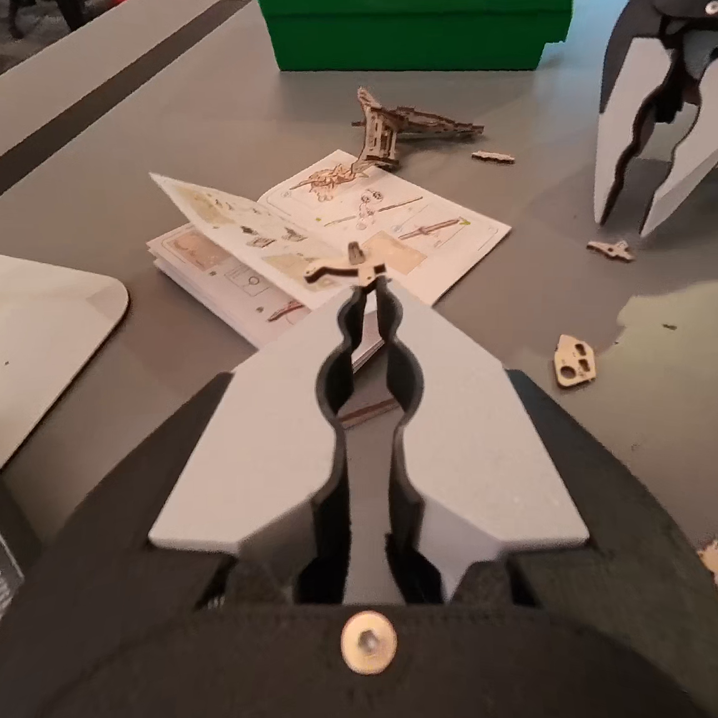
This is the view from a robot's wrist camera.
- camera-to-open instruction booklet located at column 329, row 226 distance (centimeters): 30.6
- nearer of the partly built wooden model located at column 401, row 128 and the small wooden sub-assembly located at column 350, row 266: small wooden sub-assembly
- direct distance the open instruction booklet located at column 329, row 226–the partly built wooden model located at column 401, row 128 (centimeters): 10.8
